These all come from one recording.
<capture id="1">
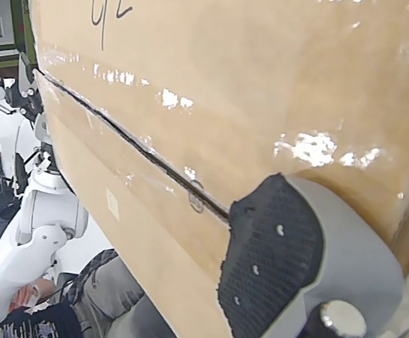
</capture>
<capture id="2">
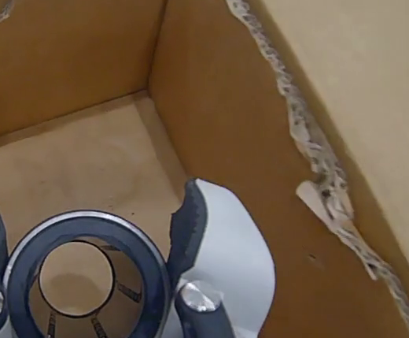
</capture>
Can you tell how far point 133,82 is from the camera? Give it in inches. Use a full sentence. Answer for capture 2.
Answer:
The depth at point 133,82 is 12.9 inches.
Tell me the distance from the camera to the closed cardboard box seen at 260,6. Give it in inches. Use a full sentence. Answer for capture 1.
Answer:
The estimated depth of the closed cardboard box seen at 260,6 from the camera is 4.1 inches.
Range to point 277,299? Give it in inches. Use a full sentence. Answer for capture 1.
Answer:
Looking through the camera, point 277,299 is about 3.4 inches away.
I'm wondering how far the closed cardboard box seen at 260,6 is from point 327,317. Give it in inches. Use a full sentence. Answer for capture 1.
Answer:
The 3D distance between point 327,317 and the closed cardboard box seen at 260,6 comes to 3.1 inches.
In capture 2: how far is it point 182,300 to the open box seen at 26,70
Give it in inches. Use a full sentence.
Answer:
The real-world distance between point 182,300 and the open box seen at 26,70 is approximately 8.4 inches.
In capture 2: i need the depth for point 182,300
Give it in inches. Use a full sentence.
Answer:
The camera sees point 182,300 at a depth of 3.3 inches.
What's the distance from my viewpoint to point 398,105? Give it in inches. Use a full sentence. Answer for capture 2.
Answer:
The range from the camera to point 398,105 is 6.8 inches.
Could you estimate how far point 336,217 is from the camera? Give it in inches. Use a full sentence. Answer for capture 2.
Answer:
Point 336,217 is at a depth of 6.9 inches.
